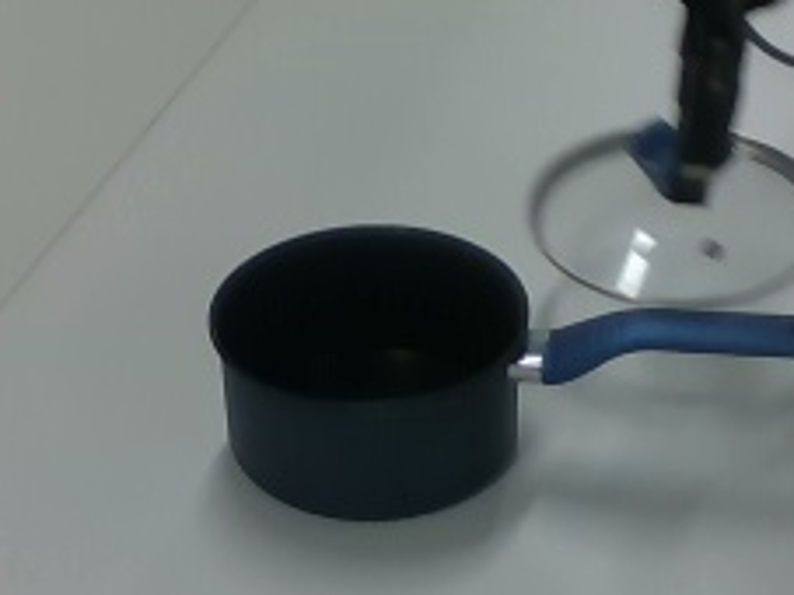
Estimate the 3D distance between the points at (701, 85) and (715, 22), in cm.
3.5
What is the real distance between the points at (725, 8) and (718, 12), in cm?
0.4
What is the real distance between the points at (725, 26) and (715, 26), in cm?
0.5
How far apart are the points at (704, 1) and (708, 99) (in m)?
0.05
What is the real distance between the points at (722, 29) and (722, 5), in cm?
1.5
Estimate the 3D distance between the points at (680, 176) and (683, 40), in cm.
8.1
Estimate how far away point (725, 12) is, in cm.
109.1
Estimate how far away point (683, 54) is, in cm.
112.9
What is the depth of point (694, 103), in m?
1.10
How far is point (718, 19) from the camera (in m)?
1.09
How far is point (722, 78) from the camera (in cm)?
109.0
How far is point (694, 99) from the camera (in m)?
1.09
